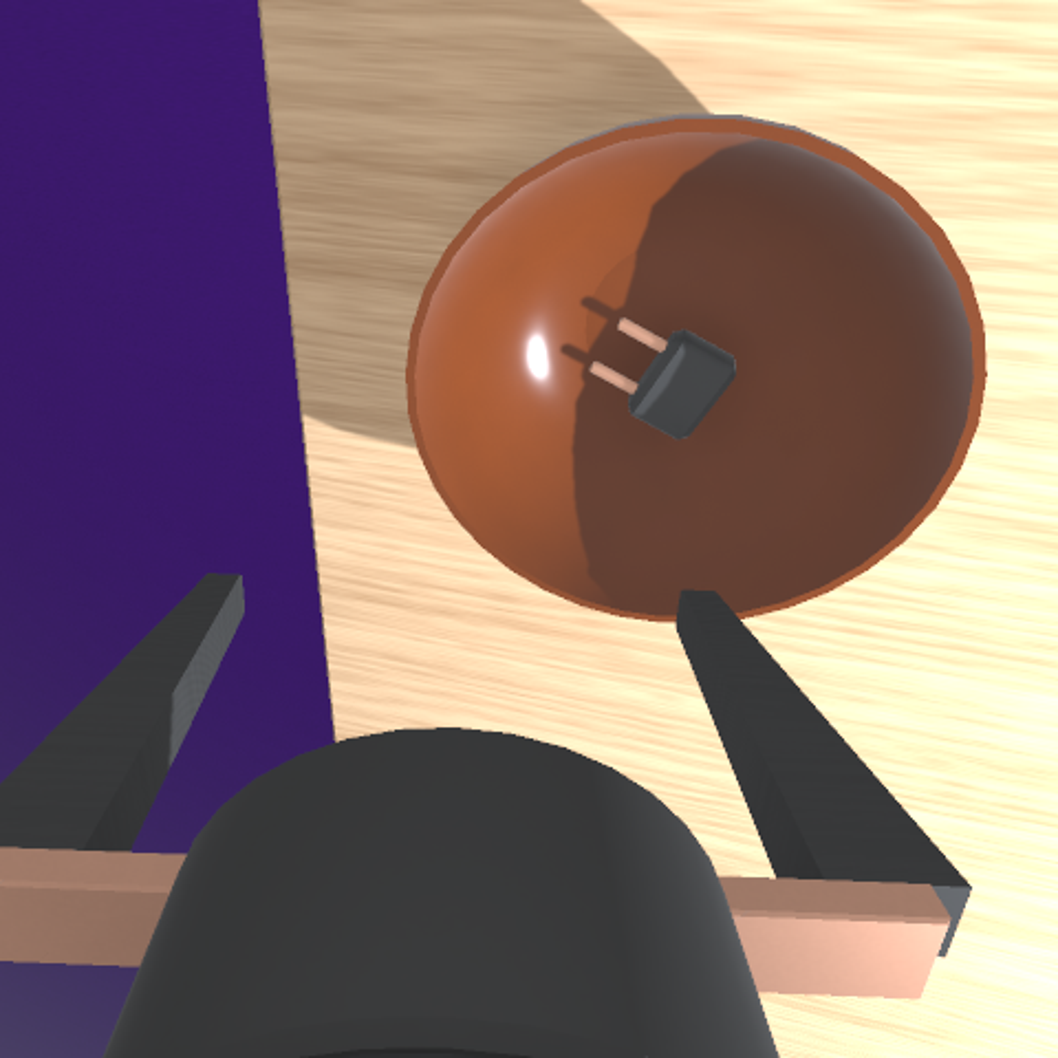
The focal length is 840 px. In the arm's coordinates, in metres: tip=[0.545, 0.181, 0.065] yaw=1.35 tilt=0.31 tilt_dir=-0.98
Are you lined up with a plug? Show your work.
Plug: pixel (673, 380)
Going straight down, the gripper lands at: (564, 314)
Gap right in the image ≈ 0.042 m
Gap up in the image ≈ -0.014 m
Image right, in the arm's axes = (cos(yaw), sin(yaw)) = (cos(1.35), sin(1.35)) = (0.219, 0.976)
Image up, in the arm's axes = (-sin(yaw), cos(yaw)) = (-0.976, 0.219)
Move = gap right × image right + gap up × image up = 0.042 × (0.219, 0.976) + (-0.014) × (-0.976, 0.219) = (0.023, 0.038) m
New position = tip + move = (0.545, 0.181) + (0.023, 0.038) = (0.568, 0.219) m
Distance to move = √(0.023² + 0.038²) = 0.044 m
Lined up (within 0.02 m)? 0.044 ≥ 0.02, so no
